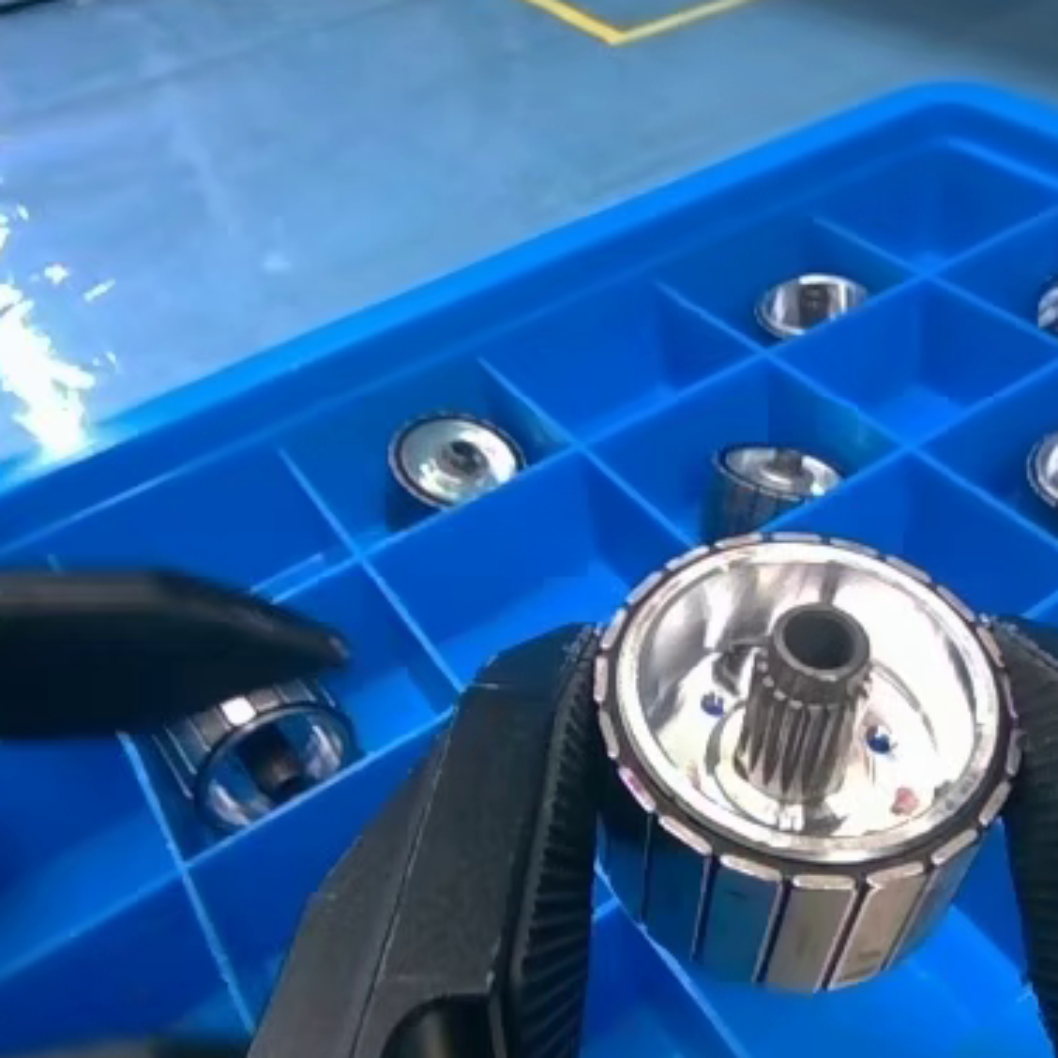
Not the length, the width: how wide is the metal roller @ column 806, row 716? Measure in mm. 31 millimetres
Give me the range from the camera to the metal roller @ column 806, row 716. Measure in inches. 3.3 inches
